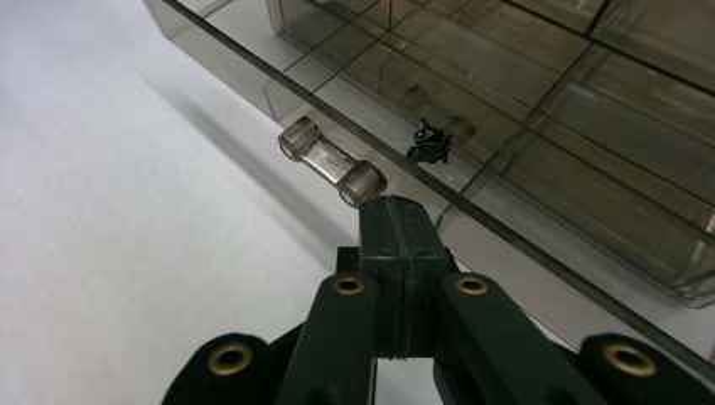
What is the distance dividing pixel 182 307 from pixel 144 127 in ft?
0.32

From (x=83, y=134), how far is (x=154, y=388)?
0.13 m

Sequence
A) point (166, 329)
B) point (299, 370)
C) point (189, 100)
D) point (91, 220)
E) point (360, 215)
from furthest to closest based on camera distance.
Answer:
1. point (189, 100)
2. point (91, 220)
3. point (166, 329)
4. point (360, 215)
5. point (299, 370)

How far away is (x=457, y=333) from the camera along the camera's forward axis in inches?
2.46

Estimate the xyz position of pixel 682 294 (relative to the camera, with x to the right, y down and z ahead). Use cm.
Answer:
(11.8, 3.3, 13.2)

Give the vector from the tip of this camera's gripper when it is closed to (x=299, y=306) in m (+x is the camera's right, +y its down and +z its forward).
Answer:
(-0.030, 0.032, 0.023)

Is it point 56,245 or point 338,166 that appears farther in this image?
point 56,245

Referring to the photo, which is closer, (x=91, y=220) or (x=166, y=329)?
(x=166, y=329)

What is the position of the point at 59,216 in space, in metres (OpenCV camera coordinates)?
(-0.127, 0.006, 0.156)

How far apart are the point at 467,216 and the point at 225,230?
0.345ft

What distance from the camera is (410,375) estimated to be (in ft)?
0.40

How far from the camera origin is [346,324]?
60mm

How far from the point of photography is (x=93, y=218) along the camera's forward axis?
15.6 centimetres

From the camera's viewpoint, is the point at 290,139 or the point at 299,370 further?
the point at 290,139

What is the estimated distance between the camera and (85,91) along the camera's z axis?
195 millimetres

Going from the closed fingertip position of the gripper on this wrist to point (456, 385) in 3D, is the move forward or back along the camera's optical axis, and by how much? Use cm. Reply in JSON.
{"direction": "back", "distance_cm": 4.6}

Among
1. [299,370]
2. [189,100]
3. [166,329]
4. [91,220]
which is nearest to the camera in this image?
[299,370]

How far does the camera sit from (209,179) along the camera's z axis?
0.17 m

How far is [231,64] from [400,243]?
0.323 feet

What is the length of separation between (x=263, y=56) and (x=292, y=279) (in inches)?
5.27

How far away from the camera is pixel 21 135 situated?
18.0cm

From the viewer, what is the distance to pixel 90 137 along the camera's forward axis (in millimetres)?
179

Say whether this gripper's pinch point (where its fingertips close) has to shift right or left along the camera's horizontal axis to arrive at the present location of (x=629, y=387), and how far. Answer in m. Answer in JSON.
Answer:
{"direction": "right", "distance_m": 0.028}

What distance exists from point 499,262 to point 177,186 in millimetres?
139

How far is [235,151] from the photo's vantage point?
6.82 inches

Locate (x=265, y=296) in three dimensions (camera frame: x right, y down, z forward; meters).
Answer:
(-0.034, 0.035, 0.138)

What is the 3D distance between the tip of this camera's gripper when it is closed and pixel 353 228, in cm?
4.1
